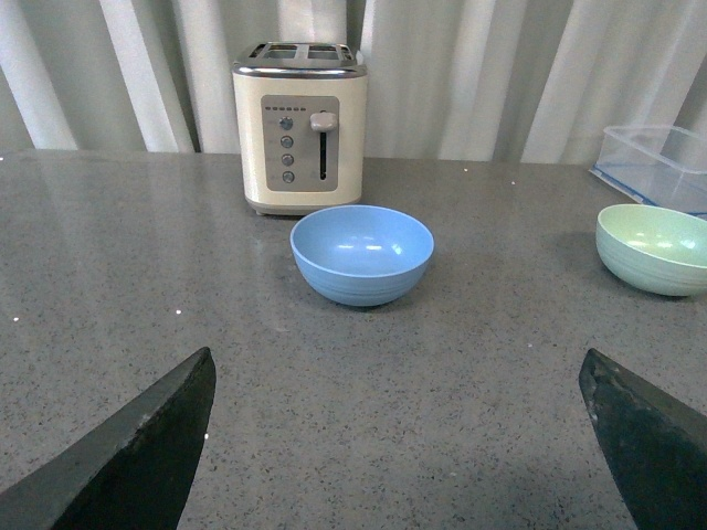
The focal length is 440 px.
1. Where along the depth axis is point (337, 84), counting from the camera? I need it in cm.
47.1
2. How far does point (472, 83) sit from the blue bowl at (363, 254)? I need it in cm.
40.5
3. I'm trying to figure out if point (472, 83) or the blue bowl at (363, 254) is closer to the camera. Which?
blue bowl at (363, 254)
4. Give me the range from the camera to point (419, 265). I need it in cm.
37.4
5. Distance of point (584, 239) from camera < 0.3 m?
no
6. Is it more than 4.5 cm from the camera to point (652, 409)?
yes
